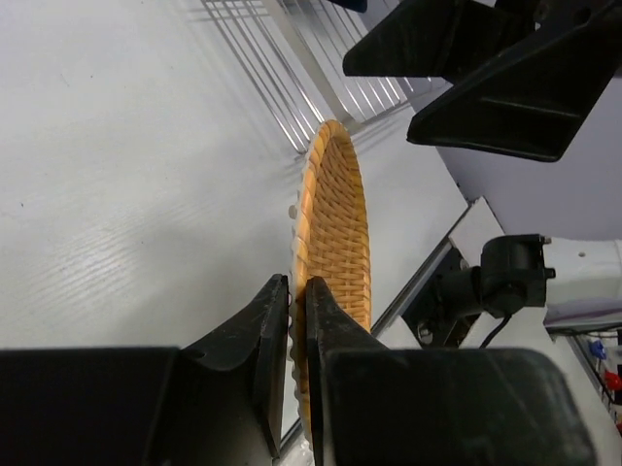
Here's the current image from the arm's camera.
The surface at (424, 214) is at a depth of 595 millimeters.
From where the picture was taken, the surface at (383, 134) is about 596 millimeters away.
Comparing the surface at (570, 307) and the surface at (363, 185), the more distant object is the surface at (570, 307).
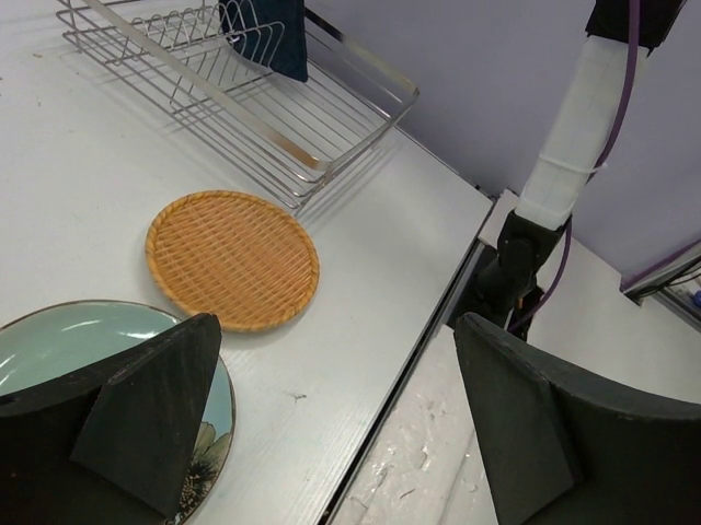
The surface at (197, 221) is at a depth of 456 millimeters.
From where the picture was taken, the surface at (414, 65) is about 774 millimeters away.
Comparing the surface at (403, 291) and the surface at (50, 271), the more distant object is the surface at (403, 291).
